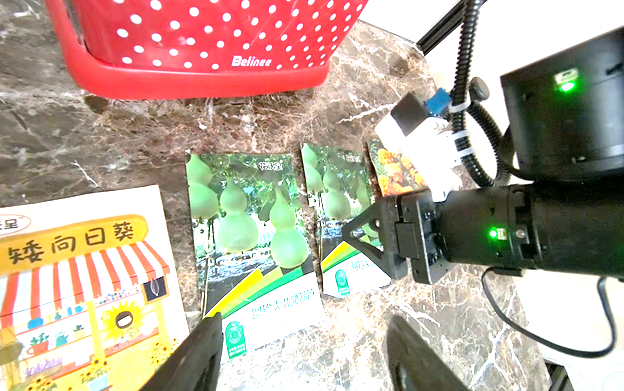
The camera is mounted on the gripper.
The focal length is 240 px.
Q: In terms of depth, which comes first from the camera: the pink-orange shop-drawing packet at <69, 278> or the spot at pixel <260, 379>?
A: the pink-orange shop-drawing packet at <69, 278>
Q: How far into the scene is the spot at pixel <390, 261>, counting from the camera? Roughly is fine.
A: approx. 0.21 metres
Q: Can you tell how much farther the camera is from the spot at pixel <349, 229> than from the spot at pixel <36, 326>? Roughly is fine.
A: approx. 0.12 metres
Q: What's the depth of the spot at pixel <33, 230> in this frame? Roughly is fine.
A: approx. 0.15 metres
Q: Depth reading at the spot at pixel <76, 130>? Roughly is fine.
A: approx. 0.18 metres
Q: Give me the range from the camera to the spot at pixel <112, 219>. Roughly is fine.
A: approx. 0.18 metres
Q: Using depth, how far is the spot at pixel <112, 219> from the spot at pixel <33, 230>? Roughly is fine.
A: approx. 0.04 metres
